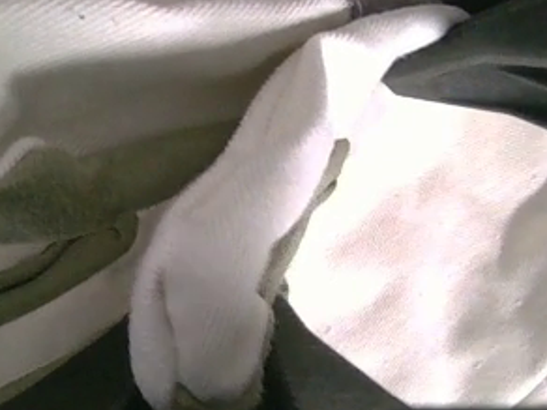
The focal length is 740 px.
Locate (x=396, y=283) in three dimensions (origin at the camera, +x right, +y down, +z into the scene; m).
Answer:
(0.033, 0.021, 0.200)

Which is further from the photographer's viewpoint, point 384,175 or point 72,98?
point 384,175

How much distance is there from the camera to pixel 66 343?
16.9 centimetres

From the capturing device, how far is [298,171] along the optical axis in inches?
3.94

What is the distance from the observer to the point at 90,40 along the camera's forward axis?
3.81 inches

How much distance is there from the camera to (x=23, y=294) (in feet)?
0.546

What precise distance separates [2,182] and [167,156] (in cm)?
3.2

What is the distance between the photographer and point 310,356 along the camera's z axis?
98 millimetres

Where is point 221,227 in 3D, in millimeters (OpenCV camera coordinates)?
(-7, 3, 93)

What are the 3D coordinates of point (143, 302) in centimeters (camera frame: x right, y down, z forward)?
(-1.6, 1.2, 8.9)

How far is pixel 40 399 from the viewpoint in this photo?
80mm

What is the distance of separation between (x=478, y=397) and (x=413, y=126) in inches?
3.33

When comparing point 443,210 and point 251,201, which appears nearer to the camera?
point 251,201

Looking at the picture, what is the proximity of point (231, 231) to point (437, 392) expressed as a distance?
0.138m

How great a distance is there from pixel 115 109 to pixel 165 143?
1.4cm

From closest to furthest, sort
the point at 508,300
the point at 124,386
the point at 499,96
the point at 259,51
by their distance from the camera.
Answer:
the point at 124,386, the point at 259,51, the point at 499,96, the point at 508,300

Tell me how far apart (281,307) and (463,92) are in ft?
0.232

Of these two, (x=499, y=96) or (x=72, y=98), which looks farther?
(x=499, y=96)

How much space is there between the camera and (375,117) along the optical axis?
187mm

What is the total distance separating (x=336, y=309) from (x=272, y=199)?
98mm

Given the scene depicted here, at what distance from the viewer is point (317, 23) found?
123 mm

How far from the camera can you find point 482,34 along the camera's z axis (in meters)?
0.132

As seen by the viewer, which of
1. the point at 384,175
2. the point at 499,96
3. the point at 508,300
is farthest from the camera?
the point at 508,300
